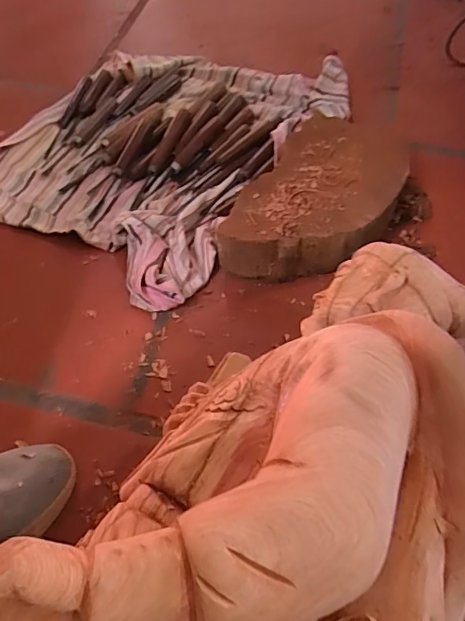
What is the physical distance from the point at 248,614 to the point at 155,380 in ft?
1.217

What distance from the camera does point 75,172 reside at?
2.332 ft

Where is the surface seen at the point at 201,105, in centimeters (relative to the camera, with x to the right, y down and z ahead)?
(-5.1, -33.7, 77.9)

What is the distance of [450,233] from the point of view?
0.685 m

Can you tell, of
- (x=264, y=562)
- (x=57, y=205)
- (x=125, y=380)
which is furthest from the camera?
(x=57, y=205)

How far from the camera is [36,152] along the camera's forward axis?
74.8 cm

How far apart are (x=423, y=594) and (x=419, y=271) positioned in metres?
0.240

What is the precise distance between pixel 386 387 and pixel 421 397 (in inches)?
1.31

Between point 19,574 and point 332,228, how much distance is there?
1.585ft

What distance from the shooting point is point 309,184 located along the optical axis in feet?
1.981

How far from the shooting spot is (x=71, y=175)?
0.711 metres

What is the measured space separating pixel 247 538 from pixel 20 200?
2.106 feet

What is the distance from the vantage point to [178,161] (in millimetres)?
715

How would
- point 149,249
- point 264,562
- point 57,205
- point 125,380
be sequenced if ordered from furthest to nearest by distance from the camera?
point 57,205 > point 149,249 > point 125,380 > point 264,562

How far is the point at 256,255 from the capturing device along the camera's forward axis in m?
0.570

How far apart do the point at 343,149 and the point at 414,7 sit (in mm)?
743

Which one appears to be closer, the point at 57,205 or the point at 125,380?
the point at 125,380

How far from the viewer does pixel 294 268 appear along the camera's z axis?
0.589m

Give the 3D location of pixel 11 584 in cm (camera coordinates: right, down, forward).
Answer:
(-7.3, 9.0, 15.6)

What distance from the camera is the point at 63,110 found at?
806 mm

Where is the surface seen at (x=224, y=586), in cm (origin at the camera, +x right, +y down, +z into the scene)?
(-0.3, 9.7, 16.7)

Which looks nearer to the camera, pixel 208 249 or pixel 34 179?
pixel 208 249

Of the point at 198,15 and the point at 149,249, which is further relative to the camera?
the point at 198,15
